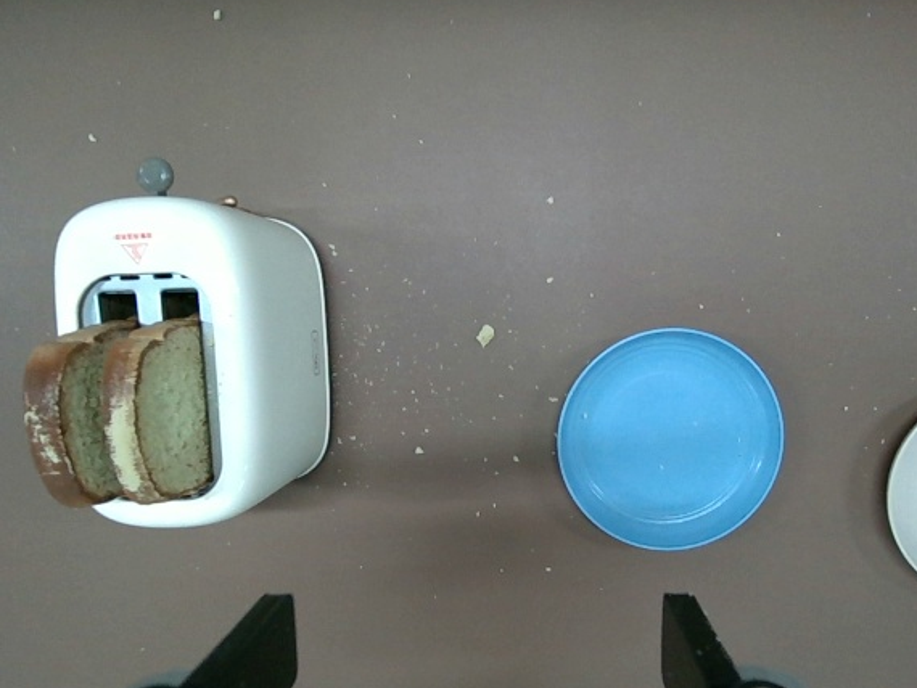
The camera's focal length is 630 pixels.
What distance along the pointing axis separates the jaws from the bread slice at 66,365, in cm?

18.5 centimeters

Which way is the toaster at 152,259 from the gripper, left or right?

left

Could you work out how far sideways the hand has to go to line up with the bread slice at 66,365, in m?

left: 0.243 meters

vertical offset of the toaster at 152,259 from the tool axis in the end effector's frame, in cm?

up: 11.4 centimeters

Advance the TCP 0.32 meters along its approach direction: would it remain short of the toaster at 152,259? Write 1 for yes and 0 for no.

0

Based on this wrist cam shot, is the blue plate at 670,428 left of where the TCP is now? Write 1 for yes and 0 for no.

0

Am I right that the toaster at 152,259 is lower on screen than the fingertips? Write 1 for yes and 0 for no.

0

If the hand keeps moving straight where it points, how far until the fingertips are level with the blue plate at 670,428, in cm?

39.9 centimeters

